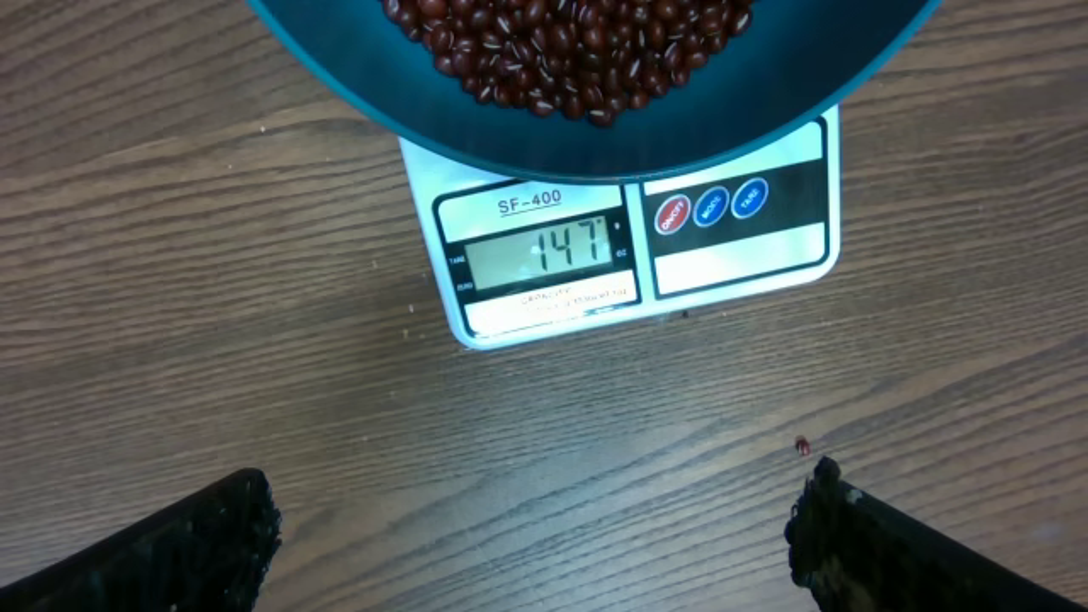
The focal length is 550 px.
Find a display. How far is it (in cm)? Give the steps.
Location: (553, 249)
Opposite edges: (470, 266), (607, 238)
Span in the image = sqrt((607 - 470)**2 + (266 - 238)**2) = 140 px
True span ~ 5.2 cm
Distance from the camera = focal length * true span / span in the image = 550 * 5.2 / 140 = 20.4 cm
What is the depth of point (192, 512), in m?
0.07
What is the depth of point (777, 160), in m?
0.20
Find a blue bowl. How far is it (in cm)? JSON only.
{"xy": [818, 43], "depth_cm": 13.6}
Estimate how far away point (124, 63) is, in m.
0.20
